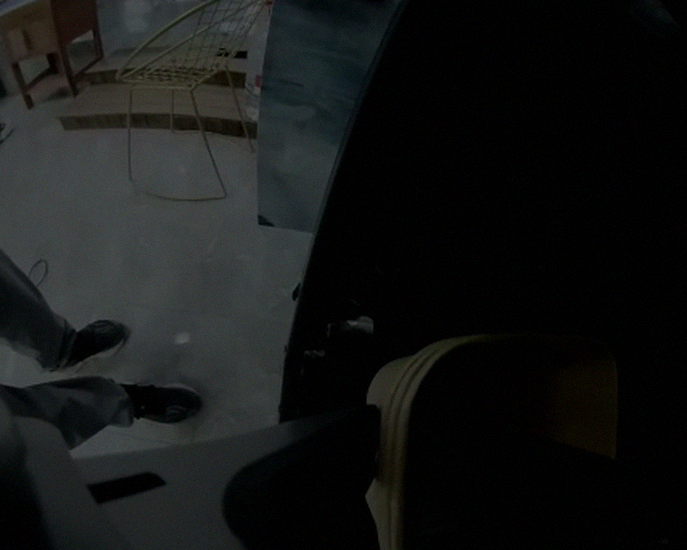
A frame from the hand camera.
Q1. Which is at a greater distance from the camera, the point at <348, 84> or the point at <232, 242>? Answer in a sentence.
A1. Checking the point at <348, 84> against the point at <232, 242>, the farther from the camera turns out to be the point at <232, 242>.

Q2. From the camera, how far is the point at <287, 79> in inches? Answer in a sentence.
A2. From the lens, the point at <287, 79> is about 18 inches away.

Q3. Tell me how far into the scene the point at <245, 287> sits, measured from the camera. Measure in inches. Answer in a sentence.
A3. The z-distance from the camera to the point at <245, 287> is 32 inches.

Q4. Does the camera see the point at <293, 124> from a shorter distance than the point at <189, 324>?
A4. yep

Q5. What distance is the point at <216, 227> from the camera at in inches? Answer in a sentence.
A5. In camera coordinates, the point at <216, 227> has a depth of 35 inches.

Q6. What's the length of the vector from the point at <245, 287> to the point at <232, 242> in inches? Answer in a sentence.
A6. In the real scene, the point at <245, 287> and the point at <232, 242> are separated by 7 inches, point to point.

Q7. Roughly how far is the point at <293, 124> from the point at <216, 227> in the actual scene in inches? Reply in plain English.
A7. Straight-line distance, the point at <293, 124> to the point at <216, 227>: 20 inches.

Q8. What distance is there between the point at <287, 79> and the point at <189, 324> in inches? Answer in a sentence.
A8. A straight line from the point at <287, 79> to the point at <189, 324> would be 28 inches long.

